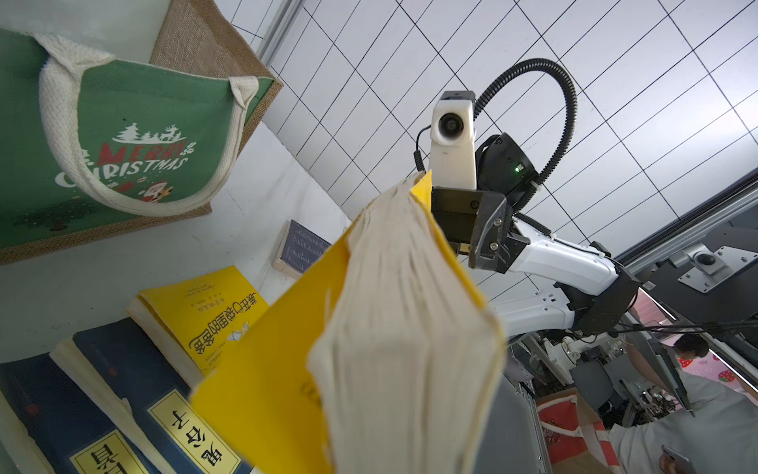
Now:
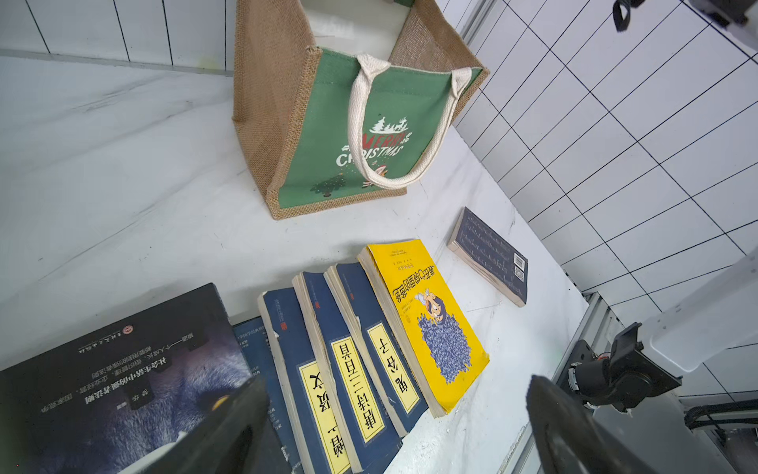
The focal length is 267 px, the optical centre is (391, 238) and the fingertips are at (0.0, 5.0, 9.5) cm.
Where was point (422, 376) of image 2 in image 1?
[245, 432]
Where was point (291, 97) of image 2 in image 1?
out of view
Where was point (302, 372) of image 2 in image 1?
out of view
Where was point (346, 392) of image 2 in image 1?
out of view
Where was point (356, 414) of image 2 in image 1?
out of view
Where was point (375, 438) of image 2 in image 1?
out of view
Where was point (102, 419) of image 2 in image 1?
out of view
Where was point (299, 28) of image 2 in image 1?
out of view
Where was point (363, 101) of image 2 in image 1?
[68, 101]
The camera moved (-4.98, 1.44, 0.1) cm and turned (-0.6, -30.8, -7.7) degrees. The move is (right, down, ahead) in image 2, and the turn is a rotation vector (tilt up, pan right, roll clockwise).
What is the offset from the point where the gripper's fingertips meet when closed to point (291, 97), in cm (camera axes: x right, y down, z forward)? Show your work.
Same point in image 1: out of view, so can't triangulate
Depth by eye ≈ 24.7 cm
Right of the camera ≈ -9.4 cm
Down from the camera ≈ -12.3 cm
From the fingertips = (right, down, depth) − fingertips = (-9.4, -12.3, 24.7) − (0.0, 5.0, 9.5) = (-9.4, -17.3, 15.2) cm
If I closed now, would that point be between the fingertips? no
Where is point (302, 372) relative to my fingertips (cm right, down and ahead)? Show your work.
Same point in image 1: out of view, so can't triangulate
Depth by eye ≈ 25.1 cm
Right of the camera ≈ -8.5 cm
Down from the camera ≈ 11.9 cm
From the fingertips = (right, down, depth) − fingertips = (-8.5, 11.9, 25.1) − (0.0, 5.0, 9.5) = (-8.5, 6.9, 15.6) cm
If I closed now, would that point be between the fingertips? no
